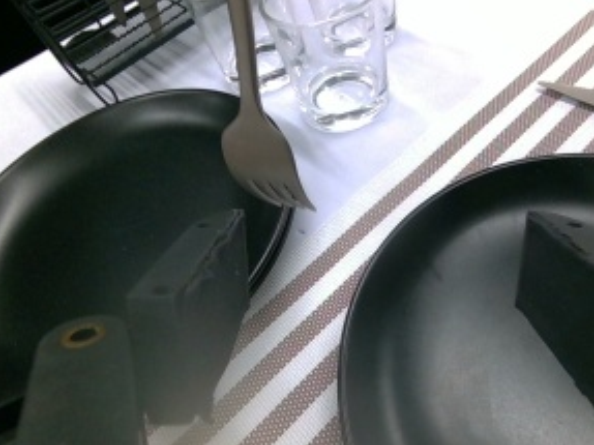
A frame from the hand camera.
> Tell me if the prongs @ x=263, y=168 is beyond 35cm from the camera.
[1] No
[2] Yes
1
> What depth would a depth sensor at the camera report for the surface at x=338, y=164?
[1] 16cm
[2] 29cm
2
> For my depth test, please say which of the surface at x=557, y=208 and the surface at x=156, y=354 is the farther object.
[1] the surface at x=156, y=354
[2] the surface at x=557, y=208
2
> which is deeper the surface at x=284, y=325 or the surface at x=350, y=77
[1] the surface at x=350, y=77
[2] the surface at x=284, y=325
1
